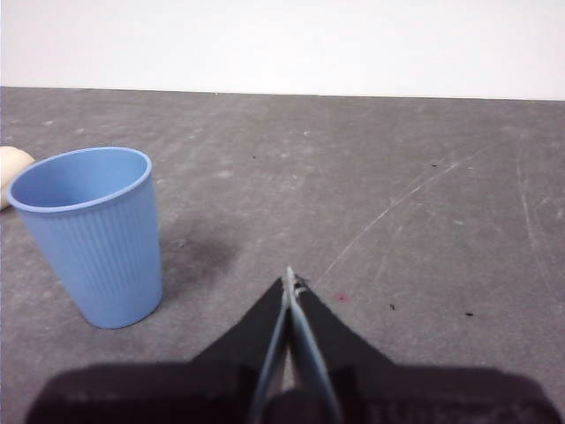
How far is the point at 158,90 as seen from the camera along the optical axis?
0.78 meters

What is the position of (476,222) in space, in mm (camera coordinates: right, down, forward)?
(175, 11, 374)

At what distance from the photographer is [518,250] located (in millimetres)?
338

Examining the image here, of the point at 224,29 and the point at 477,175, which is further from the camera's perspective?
the point at 224,29

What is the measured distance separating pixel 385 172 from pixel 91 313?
1.098 ft

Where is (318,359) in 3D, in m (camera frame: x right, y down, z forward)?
(0.006, 0.031, 0.083)

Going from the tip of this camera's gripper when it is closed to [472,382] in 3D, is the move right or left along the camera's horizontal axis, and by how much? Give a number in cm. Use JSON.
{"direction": "right", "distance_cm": 2.6}

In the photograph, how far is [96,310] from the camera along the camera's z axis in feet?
0.87

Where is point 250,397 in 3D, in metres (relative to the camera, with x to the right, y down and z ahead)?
(-0.007, 0.032, 0.069)

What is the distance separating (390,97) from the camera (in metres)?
0.71

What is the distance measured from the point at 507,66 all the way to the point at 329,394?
0.73 m

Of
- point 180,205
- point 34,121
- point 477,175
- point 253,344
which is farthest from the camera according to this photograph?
point 34,121

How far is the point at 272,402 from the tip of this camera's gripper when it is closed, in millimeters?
55

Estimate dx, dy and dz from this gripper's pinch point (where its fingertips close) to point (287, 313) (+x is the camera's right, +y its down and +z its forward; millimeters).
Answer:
(0, 3, -21)

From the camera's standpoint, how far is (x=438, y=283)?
30.7 cm

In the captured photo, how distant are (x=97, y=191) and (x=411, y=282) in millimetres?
245

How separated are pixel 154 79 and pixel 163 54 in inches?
2.21

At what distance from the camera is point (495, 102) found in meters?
0.67

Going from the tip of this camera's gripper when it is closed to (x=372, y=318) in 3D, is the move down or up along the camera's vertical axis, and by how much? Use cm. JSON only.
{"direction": "down", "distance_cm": 5.0}

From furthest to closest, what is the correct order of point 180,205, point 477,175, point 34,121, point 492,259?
point 34,121 > point 477,175 > point 180,205 > point 492,259

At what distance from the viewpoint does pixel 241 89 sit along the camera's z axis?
75.1 cm

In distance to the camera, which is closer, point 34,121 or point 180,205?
point 180,205

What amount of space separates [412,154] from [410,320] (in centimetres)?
28.0

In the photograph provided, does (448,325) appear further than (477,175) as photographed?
No

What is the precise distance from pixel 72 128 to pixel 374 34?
503 mm

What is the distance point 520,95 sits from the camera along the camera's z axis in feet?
2.21

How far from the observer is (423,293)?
0.30 meters
